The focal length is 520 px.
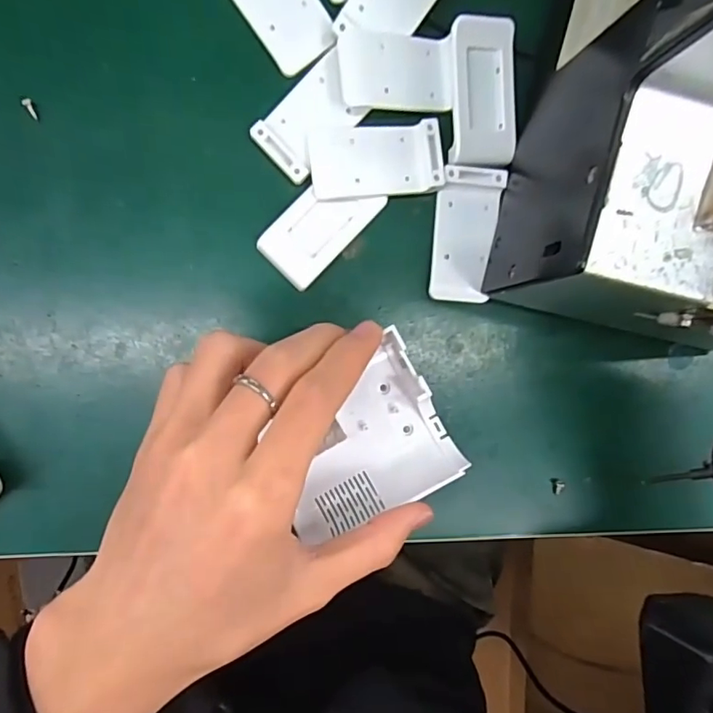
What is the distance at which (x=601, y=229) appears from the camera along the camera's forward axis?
0.171m

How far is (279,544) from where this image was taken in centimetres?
16.2

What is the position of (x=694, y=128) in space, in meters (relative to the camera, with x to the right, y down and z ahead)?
(0.098, -0.065, 0.173)

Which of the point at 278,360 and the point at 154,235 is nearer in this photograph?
the point at 278,360

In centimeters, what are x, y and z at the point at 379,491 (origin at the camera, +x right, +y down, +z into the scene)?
(0.9, 6.0, 22.3)

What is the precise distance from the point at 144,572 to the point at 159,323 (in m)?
0.107

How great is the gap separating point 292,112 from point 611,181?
0.128 metres

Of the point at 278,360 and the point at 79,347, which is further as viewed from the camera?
the point at 79,347

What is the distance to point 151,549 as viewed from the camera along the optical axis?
0.162 metres

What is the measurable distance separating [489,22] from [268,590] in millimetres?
239

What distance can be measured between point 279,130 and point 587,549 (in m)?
0.337

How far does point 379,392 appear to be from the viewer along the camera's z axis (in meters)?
0.230

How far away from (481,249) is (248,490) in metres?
0.151

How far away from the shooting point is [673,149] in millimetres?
173

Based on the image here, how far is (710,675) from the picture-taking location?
0.657 feet

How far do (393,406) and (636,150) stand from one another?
12.0cm

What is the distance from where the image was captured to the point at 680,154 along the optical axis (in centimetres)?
17.4

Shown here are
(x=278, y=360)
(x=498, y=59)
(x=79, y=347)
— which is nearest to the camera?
(x=278, y=360)

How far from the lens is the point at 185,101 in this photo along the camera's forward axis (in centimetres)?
22.7

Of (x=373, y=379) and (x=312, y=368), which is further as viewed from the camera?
(x=373, y=379)

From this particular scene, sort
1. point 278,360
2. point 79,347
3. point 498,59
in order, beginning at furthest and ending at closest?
point 498,59 > point 79,347 > point 278,360

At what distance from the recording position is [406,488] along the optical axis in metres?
0.219

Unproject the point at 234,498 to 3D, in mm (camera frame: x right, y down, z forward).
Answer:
(-38, 44, 154)
